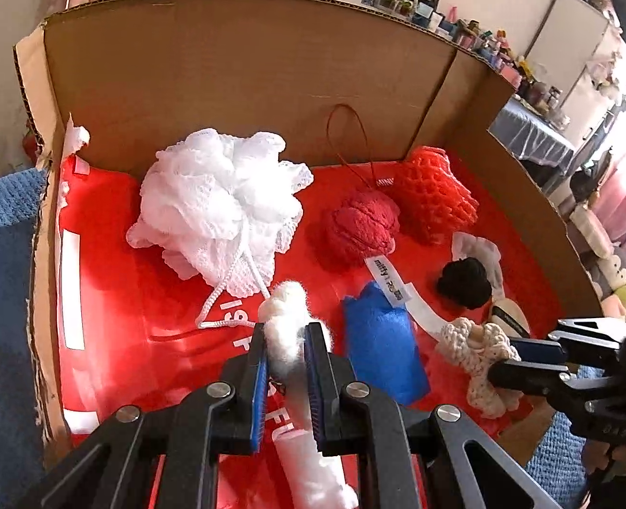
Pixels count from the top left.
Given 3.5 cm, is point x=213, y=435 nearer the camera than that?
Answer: no
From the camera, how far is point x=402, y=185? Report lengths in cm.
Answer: 21.9
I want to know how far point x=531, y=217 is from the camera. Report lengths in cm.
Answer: 23.0
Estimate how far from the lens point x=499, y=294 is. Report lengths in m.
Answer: 0.229
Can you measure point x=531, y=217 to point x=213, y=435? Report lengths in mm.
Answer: 302
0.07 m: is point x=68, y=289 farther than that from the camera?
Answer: yes
